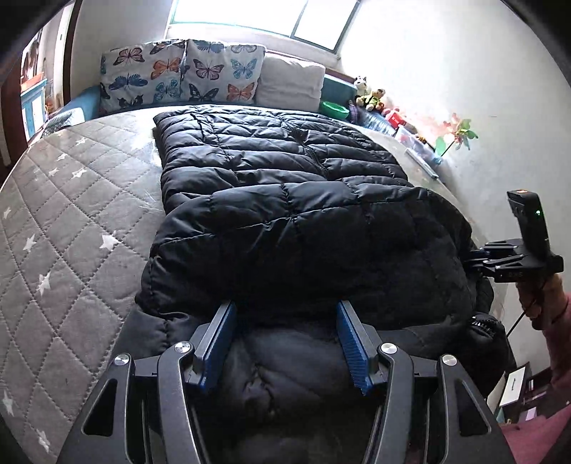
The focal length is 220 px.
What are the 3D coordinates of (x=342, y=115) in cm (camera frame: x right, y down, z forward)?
(55.4, -128.1, 181.9)

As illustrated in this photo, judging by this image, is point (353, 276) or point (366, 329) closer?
point (366, 329)

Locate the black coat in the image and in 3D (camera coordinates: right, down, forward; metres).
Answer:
(285,199), at (0.000, -0.029, 0.134)

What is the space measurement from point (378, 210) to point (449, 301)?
93 mm

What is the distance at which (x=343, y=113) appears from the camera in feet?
5.867

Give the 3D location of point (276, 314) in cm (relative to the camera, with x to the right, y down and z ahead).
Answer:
(-0.5, 3.8, 12.1)

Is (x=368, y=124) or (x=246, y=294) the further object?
(x=368, y=124)

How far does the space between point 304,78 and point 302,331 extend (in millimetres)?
2122

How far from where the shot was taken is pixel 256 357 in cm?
10.2

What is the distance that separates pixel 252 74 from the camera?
1.335 m

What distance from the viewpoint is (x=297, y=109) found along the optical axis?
5.588ft

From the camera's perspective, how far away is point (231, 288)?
115mm

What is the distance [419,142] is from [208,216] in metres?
2.072

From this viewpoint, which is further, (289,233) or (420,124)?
(420,124)

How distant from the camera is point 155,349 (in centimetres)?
8.8

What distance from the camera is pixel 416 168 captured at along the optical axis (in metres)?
0.564

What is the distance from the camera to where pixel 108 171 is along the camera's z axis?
0.679 feet

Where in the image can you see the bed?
(71,199)

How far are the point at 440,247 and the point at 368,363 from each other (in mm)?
138
